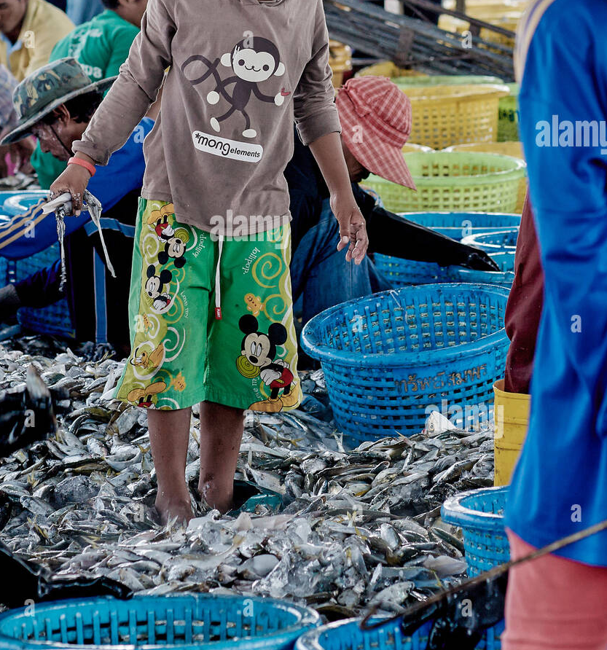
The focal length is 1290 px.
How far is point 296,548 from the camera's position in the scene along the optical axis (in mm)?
2649

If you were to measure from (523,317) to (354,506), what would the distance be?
0.74 metres

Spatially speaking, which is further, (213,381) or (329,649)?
(213,381)

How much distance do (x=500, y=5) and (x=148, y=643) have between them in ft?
29.4

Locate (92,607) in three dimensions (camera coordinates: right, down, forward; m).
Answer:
(-0.38, 0.50, 2.31)

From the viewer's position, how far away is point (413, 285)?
13.8 ft

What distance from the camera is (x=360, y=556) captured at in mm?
2652

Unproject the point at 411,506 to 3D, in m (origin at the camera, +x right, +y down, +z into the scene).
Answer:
(0.25, 0.43, 3.07)

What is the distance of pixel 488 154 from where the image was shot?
18.3ft

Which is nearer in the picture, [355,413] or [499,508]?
[499,508]

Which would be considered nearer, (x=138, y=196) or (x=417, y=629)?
(x=417, y=629)

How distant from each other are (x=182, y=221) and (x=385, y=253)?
1504 millimetres

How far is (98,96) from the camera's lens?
3.88 meters

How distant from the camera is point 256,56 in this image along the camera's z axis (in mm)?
2695

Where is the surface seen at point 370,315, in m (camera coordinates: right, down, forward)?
(0.20, -0.03, 3.88)

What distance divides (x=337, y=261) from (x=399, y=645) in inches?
74.7

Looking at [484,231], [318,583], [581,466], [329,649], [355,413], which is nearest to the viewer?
[581,466]

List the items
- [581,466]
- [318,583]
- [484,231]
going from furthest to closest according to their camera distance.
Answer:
1. [484,231]
2. [318,583]
3. [581,466]

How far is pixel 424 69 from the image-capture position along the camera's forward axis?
739cm

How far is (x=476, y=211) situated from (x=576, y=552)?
370cm

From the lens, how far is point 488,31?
8617mm

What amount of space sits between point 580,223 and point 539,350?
0.18 m

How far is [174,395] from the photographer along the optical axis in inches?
112
